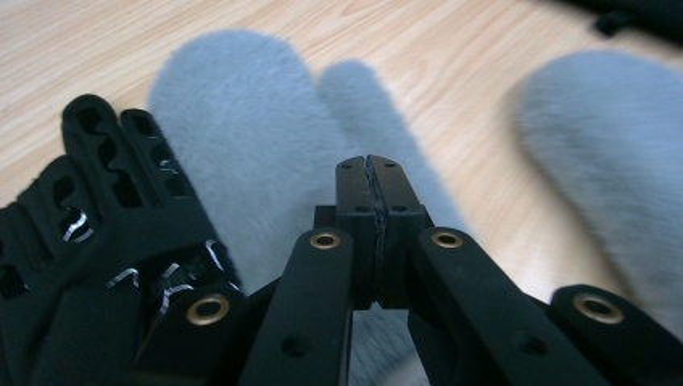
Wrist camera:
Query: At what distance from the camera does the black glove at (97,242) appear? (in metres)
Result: 0.143 meters
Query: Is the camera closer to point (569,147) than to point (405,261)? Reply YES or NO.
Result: NO
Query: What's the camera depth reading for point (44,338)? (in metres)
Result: 0.132 meters
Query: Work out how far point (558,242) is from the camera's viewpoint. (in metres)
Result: 0.152 meters
